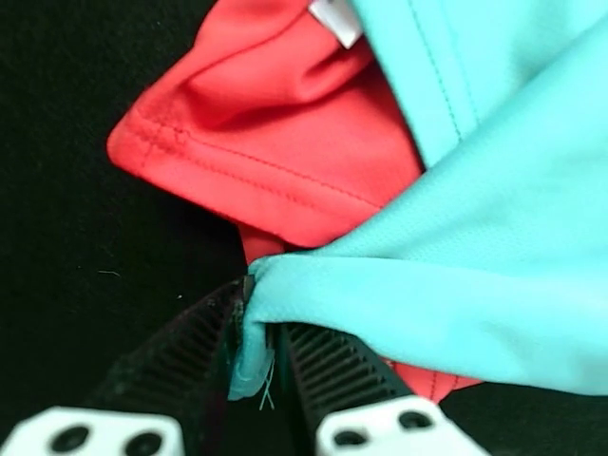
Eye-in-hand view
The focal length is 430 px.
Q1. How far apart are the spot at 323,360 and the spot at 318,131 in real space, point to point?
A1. 66 millimetres

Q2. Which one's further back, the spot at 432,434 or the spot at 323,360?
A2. the spot at 323,360

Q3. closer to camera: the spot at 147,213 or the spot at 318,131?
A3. the spot at 318,131

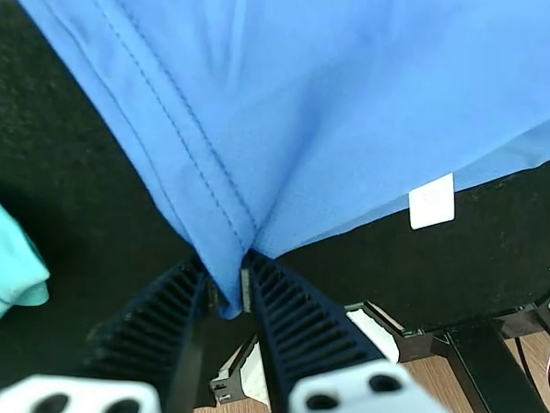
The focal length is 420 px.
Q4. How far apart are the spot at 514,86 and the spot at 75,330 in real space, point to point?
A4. 255 millimetres

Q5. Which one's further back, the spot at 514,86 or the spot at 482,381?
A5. the spot at 482,381

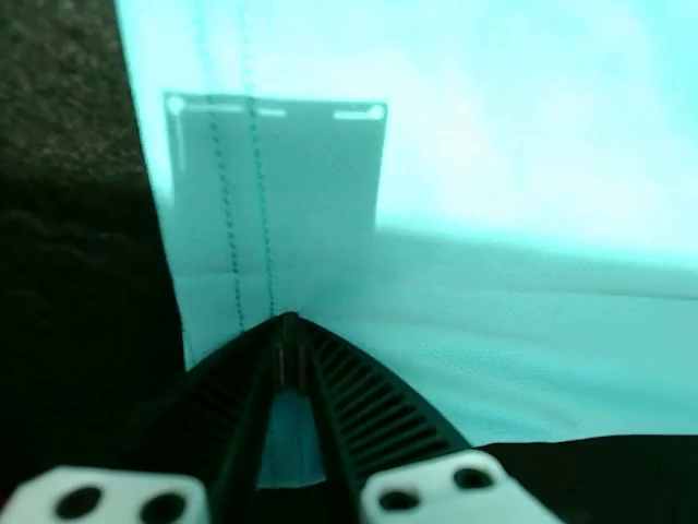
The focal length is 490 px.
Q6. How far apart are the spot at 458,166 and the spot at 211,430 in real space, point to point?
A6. 82 millimetres

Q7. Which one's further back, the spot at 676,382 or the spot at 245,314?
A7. the spot at 676,382

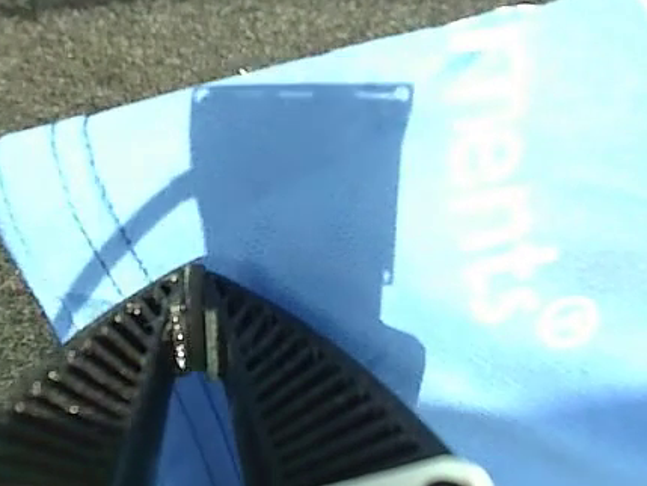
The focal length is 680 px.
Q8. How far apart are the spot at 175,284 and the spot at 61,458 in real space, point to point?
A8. 48 millimetres

